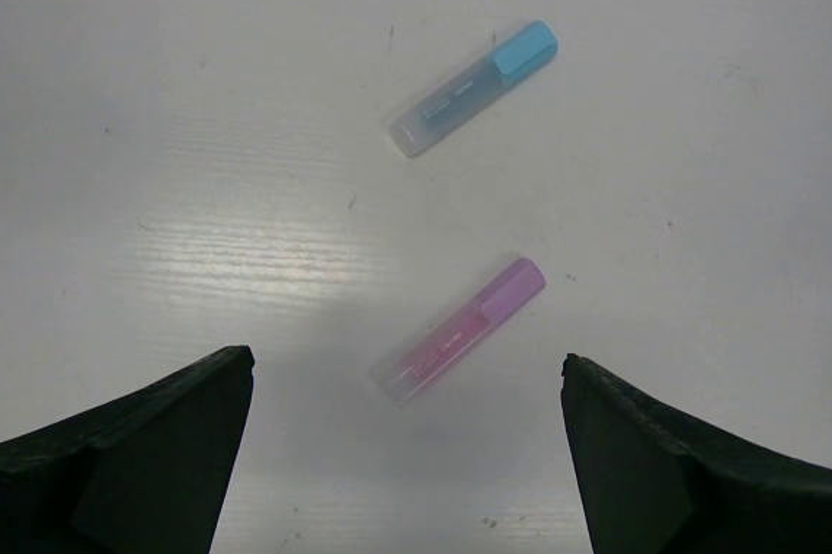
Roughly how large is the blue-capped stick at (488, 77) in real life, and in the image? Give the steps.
Actual size ≈ 11.6 cm
Endpoints: (396, 144), (551, 32)
Size in the image = √((551 − 396)² + (144 − 32)²) = 191 px
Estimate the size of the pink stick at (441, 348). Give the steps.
Actual size ≈ 11.6 cm
Endpoints: (388, 394), (537, 268)
Size in the image = √((537 − 388)² + (394 − 268)²) = 195 px
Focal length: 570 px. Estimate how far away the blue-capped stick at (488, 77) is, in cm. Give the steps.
Distance from the camera = focal length × actual size ÷ size in the image = 570 × 11.6 ÷ 191 = 34.6 cm
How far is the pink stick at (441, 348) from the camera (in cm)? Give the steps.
Distance from the camera = focal length × actual size ÷ size in the image = 570 × 11.6 ÷ 195 = 33.9 cm
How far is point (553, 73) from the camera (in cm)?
35.8
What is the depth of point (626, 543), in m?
0.101
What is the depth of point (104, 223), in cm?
31.4
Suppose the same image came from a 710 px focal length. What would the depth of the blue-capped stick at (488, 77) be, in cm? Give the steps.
Distance from the camera = focal length × actual size ÷ size in the image = 710 × 11.6 ÷ 191 = 43.1 cm
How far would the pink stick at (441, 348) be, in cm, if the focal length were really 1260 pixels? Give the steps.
Distance from the camera = focal length × actual size ÷ size in the image = 1260 × 11.6 ÷ 195 = 75.0 cm
